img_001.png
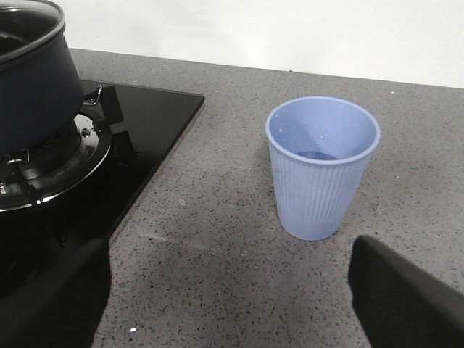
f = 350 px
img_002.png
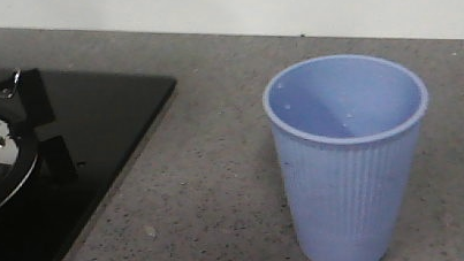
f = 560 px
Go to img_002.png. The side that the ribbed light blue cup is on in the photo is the right.
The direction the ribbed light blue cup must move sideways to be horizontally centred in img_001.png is left.
